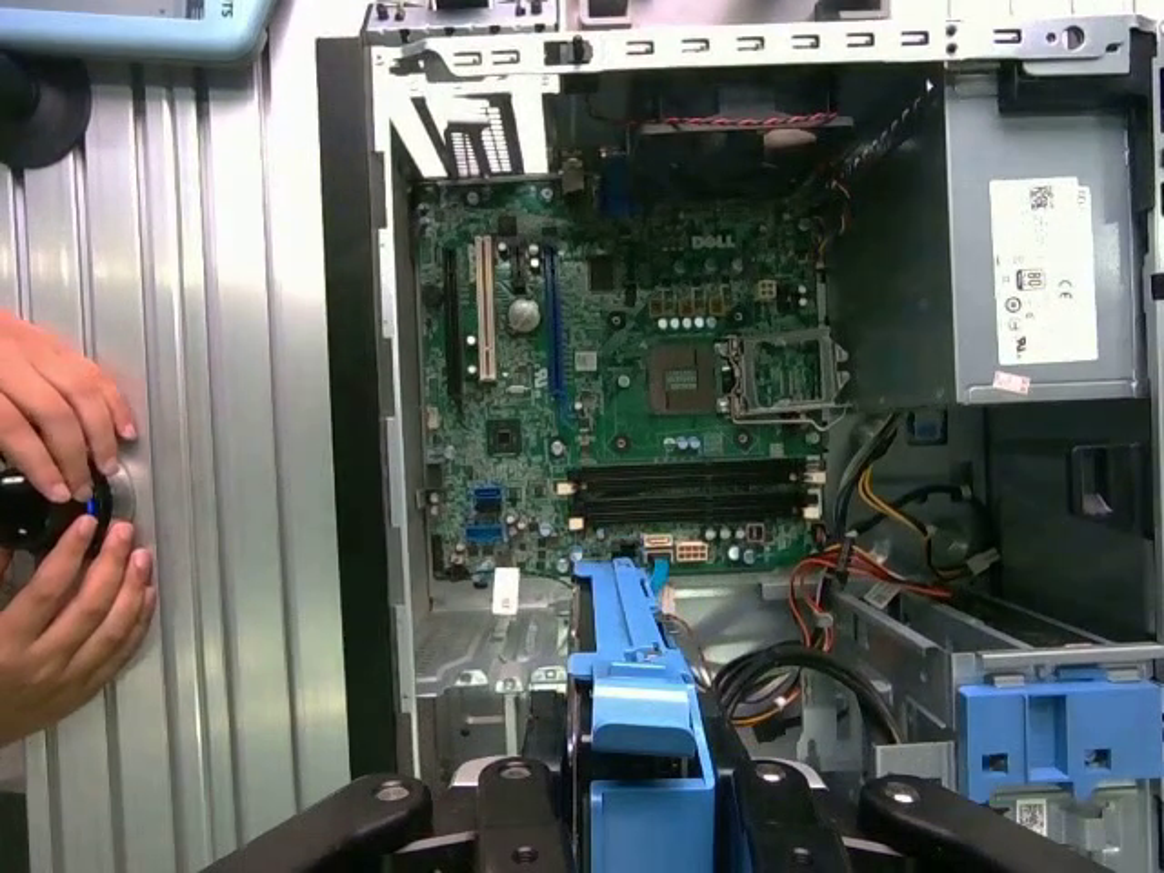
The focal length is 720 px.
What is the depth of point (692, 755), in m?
0.119
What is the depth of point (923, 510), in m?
0.455
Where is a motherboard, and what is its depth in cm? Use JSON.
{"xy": [632, 377], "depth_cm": 44.2}
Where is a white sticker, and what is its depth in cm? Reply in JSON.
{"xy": [1041, 217], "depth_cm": 30.1}
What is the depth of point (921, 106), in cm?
31.9
